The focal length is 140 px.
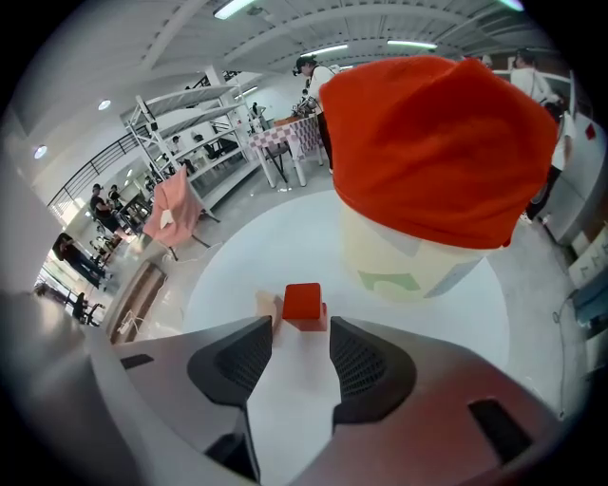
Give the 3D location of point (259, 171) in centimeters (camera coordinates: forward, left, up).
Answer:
(265.6, 83.9, 151.4)

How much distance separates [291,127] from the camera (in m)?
1.184

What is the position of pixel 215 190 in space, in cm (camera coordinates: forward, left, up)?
(221.3, 152.0, 97.9)

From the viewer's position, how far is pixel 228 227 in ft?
5.152

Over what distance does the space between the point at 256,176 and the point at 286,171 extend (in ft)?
2.235

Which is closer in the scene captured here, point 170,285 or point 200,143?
point 170,285

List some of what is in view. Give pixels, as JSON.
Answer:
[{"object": "red block", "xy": [304, 304]}, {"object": "red-rimmed container", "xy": [418, 255]}]

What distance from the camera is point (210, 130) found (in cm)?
321.7

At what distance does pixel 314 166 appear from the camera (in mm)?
2083

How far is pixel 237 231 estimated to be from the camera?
4.828ft

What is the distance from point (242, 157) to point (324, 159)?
2117 millimetres

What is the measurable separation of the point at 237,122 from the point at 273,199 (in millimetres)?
2189

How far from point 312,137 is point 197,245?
1.976 metres

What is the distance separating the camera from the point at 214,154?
327.6 centimetres

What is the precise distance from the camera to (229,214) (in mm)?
1783

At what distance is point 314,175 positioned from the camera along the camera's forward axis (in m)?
1.861

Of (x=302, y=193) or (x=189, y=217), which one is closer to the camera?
(x=189, y=217)
